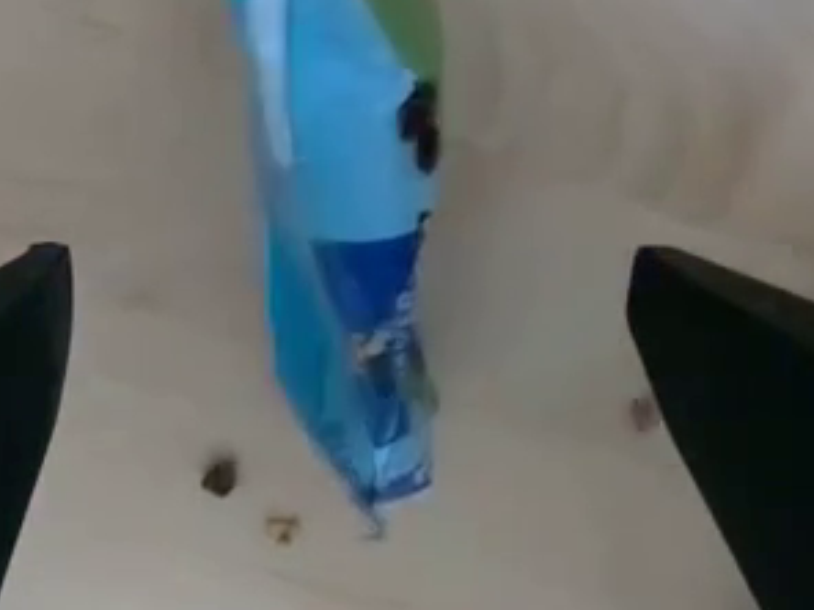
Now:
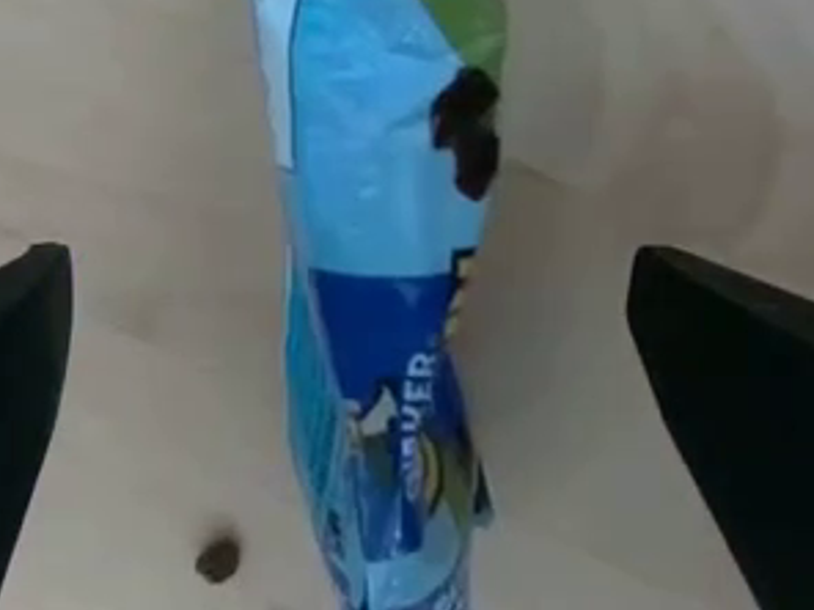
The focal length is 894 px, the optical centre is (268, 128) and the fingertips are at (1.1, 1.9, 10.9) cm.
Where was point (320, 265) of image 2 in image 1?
[319, 236]
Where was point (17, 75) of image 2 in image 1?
[18, 102]
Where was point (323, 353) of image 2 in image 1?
[323, 301]
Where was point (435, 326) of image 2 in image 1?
[409, 271]
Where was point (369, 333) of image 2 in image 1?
[362, 282]
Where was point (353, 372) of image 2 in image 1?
[354, 312]
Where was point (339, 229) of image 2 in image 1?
[333, 208]
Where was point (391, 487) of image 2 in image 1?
[388, 392]
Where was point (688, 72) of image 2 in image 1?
[558, 54]
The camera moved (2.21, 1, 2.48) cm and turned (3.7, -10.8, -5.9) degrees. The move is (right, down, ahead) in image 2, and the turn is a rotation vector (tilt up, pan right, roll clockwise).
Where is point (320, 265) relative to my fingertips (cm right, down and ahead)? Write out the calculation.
Same point in image 1: (319, 236)
Lens distortion: small
Without the rotation = (319, 236) rotated by (-3.7, 10.8, 5.9) degrees = (478, 313)
Shift in x = 478 - 320 = 158 px
Pixels from centre = 478 - 268 = 210 px
Depth = (focal length · move right - pixels from centre · move ahead) / shift = (894 · 2.21 - 210 · 2.48) / 158 = (1975.74 - 520.8) / 158 = 1454.94 / 158 = 9.2 cm
Right of the camera = (x - centre x) · depth / focal length = (320 - 268) · 9.2 / 894 = 0.5 cm
Down from the camera = (y - centre y) · depth / focal length = (265 - 128) · 9.2 / 894 = 1.4 cm
From the fingertips = (right, down, depth) - fingertips = (0.5, 1.4, 9.2) - (1.1, 1.9, 10.9) = (-0.6, -0.5, -1.7) cm
Would the fingertips close on that exact spot? yes
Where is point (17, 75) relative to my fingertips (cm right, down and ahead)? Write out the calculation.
Same point in image 1: (18, 102)
Lens distortion: small
Without the rotation = (18, 102) rotated by (-3.7, 10.8, 5.9) degrees = (193, 144)
Shift in x = 193 - 17 = 176 px
Pixels from centre = 193 - 268 = -75 px
Depth = (focal length · move right - pixels from centre · move ahead) / shift = (894 · 2.21 - (-75) · 2.48) / 176 = (1975.74 - (-186)) / 176 = 2161.74 / 176 = 12.3 cm
Right of the camera = (x - centre x) · depth / focal length = (17 - 268) · 12.3 / 894 = -3.5 cm
Down from the camera = (y - centre y) · depth / focal length = (75 - 128) · 12.3 / 894 = -0.7 cm
From the fingertips = (right, down, depth) - fingertips = (-3.5, -0.7, 12.3) - (1.1, 1.9, 10.9) = (-4.6, -2.6, 1.4) cm
Would the fingertips close on that exact spot? no
